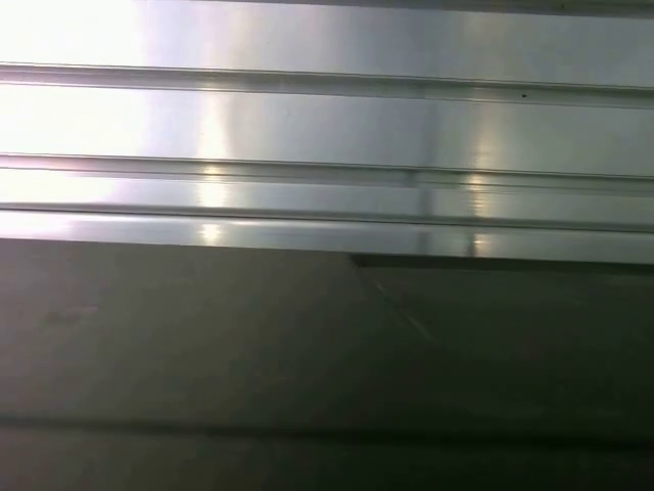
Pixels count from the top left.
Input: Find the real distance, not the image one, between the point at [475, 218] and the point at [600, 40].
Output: about 96 millimetres
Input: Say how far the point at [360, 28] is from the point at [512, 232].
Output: about 128 millimetres
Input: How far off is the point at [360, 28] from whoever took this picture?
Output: about 183 millimetres
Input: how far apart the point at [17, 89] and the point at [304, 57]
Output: about 141 millimetres
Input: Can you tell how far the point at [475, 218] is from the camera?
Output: about 213 millimetres
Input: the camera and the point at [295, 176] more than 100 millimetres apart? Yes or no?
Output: yes
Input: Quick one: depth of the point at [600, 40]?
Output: about 182 millimetres
